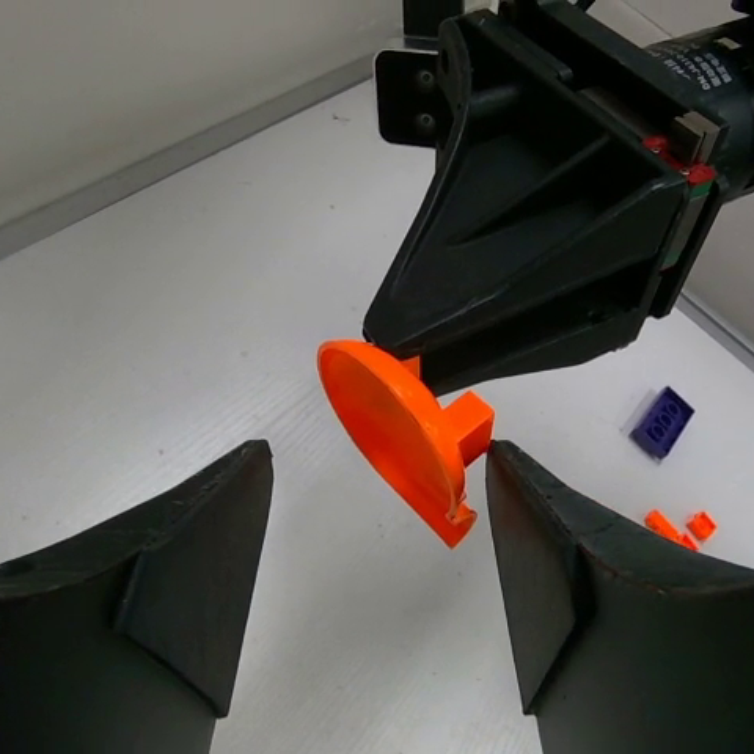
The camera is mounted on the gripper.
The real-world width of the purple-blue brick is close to 3.1 cm.
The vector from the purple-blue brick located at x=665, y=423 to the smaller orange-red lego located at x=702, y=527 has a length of 8.6 cm.
